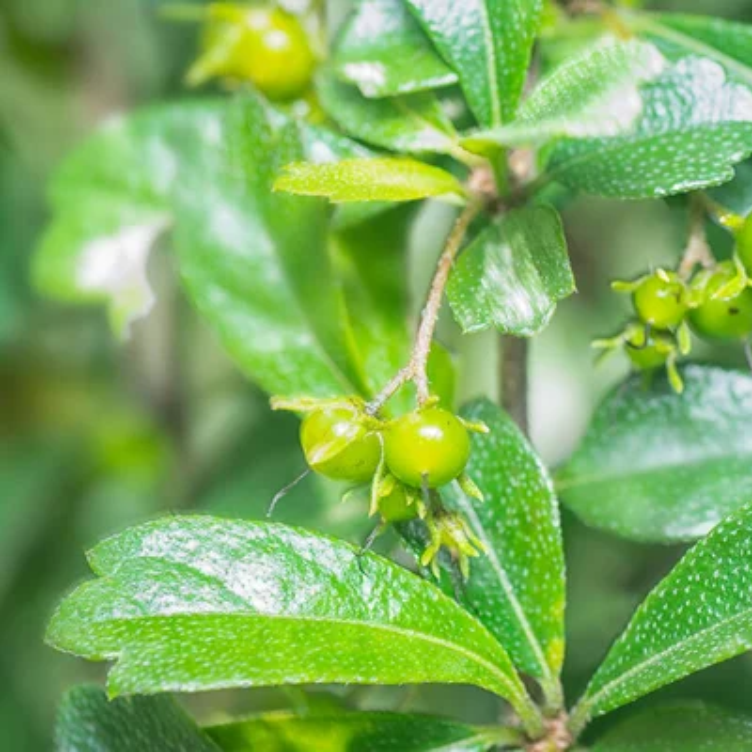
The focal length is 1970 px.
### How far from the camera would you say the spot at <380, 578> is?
The spot at <380, 578> sits about 5.1 inches away.

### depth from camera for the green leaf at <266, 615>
It's 4.9 inches away.

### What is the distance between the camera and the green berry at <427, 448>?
About 5.0 inches from the camera.

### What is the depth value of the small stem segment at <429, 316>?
I'd estimate 5.2 inches.

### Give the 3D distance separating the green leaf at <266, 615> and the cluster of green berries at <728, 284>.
About 1.6 inches, straight-line.

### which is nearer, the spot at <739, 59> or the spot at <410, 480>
The spot at <410, 480> is nearer the lens.

